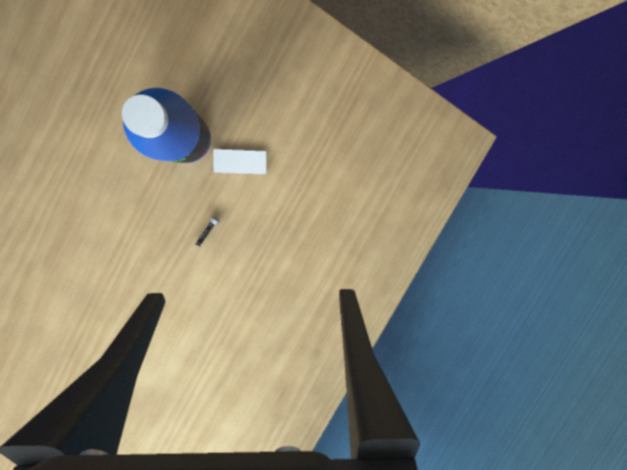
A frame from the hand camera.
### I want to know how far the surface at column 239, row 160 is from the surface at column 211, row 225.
around 9cm

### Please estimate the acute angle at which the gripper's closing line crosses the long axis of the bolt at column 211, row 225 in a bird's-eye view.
around 53 degrees

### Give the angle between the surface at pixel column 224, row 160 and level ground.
around 0 degrees

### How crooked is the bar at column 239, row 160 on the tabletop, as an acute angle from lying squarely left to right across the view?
around 2 degrees

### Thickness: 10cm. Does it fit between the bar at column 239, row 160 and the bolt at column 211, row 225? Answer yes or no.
no

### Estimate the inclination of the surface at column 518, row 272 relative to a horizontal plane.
around 90 degrees

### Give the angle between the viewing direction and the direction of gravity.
around 15 degrees

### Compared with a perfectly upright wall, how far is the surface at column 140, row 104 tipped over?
around 90 degrees

